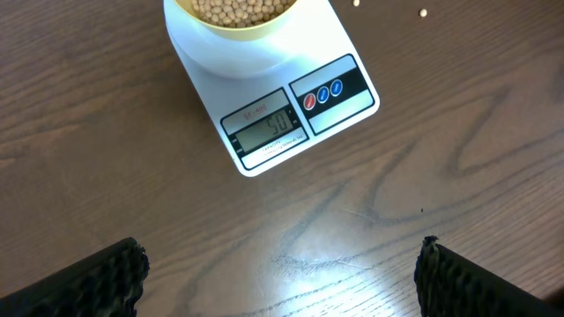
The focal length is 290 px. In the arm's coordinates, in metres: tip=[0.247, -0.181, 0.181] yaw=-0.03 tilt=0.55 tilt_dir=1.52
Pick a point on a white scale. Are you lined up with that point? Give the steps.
White scale: at (302, 97)
Where the gripper would land: (280, 210)
Offset right in the picture ≈ 0.019 m
Offset up in the picture ≈ 0.108 m
Picture right, in the arm's axes = (cos(yaw), sin(yaw)) = (cos(-0.03), sin(-0.03)) = (1.000, -0.030)
Picture up, in the arm's axes = (-sin(yaw), cos(yaw)) = (0.030, 1.000)
Move = offset right × picture right + offset up × picture up = 0.019 × (1.000, -0.030) + 0.108 × (0.030, 1.000) = (0.022, 0.107) m
New position = tip + move = (0.247, -0.181) + (0.022, 0.107) = (0.269, -0.074) m
Distance to move = √(0.022² + 0.107²) = 0.109 m
Lined up (within 0.02 m)? 0.109 ≥ 0.02, so no
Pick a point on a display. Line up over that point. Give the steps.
Display: at (269, 129)
Where the gripper would land: (280, 210)
Offset right in the picture ≈ -0.012 m
Offset up in the picture ≈ 0.078 m
Picture right, in the arm's axes = (cos(yaw), sin(yaw)) = (cos(-0.03), sin(-0.03)) = (1.000, -0.030)
Picture up, in the arm's axes = (-sin(yaw), cos(yaw)) = (0.030, 1.000)
Move = offset right × picture right + offset up × picture up = -0.012 × (1.000, -0.030) + 0.078 × (0.030, 1.000) = (-0.010, 0.078) m
New position = tip + move = (0.247, -0.181) + (-0.010, 0.078) = (0.237, -0.103) m
Distance to move = √((-0.010)² + 0.078²) = 0.079 m
Already lined up (within 0.02 m)? 0.079 ≥ 0.02, so no
